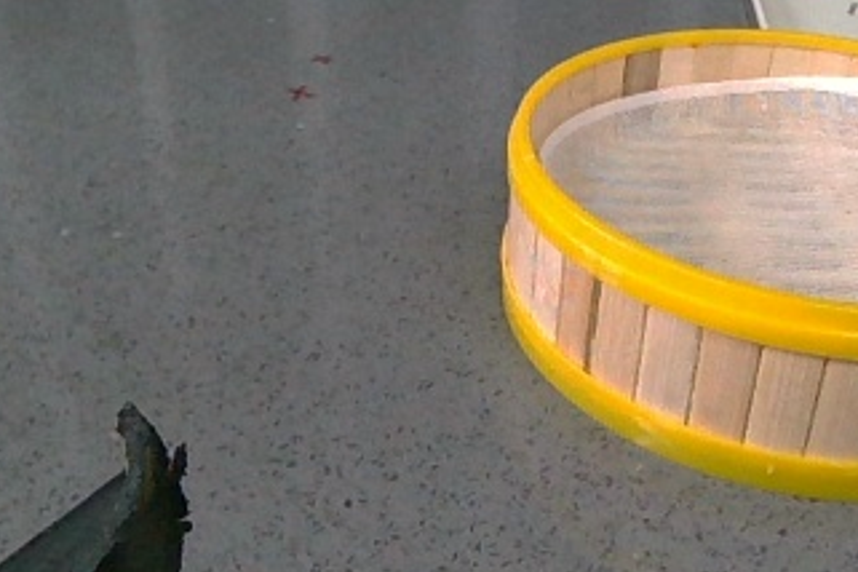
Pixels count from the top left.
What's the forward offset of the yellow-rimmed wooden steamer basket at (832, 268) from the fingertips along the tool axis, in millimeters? Still 245 millimeters.
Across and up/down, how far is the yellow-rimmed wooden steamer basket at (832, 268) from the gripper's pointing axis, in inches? Move the gripper 4 inches to the right and 5 inches down.
